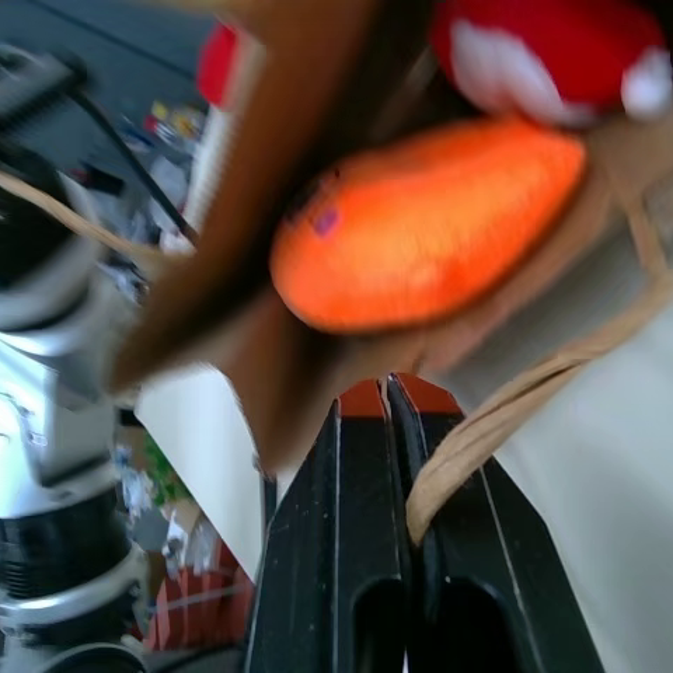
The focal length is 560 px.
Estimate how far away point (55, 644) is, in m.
0.248
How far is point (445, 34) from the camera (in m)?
0.166
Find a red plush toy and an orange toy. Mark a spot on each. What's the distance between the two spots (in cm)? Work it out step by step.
Red plush toy: pixel (562, 62), depth ≈ 14.7 cm
Orange toy: pixel (414, 227), depth ≈ 16.0 cm
Gap across the image ≈ 5.7 cm
Depth gap = 16.0 − 14.7 = 1.3 cm
Total distance = √(gap across the image² + depth gap²) = √(5.7² + 1.3²) = 5.8 cm
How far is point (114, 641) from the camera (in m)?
0.263
